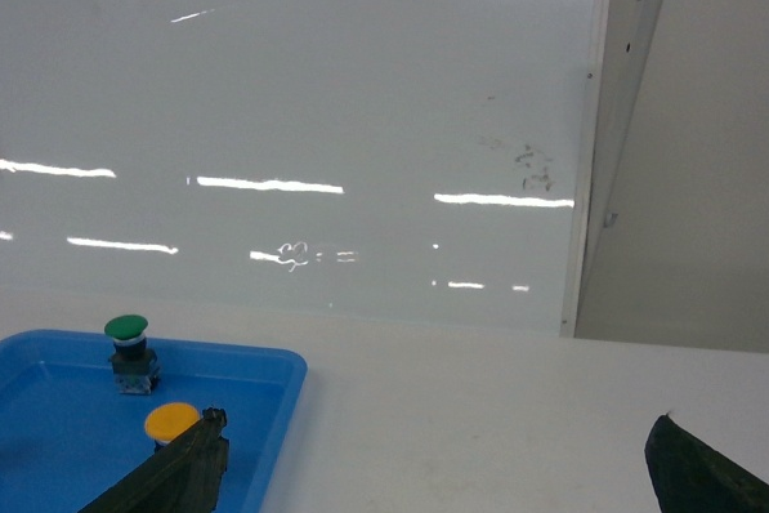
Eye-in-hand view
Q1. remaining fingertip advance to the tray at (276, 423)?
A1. 0.269 meters

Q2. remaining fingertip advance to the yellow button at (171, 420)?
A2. 0.215 meters

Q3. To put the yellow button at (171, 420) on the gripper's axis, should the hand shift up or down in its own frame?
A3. Down

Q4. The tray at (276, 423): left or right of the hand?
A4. Left

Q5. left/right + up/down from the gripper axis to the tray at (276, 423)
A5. Left 0.116 meters, down 0.239 meters

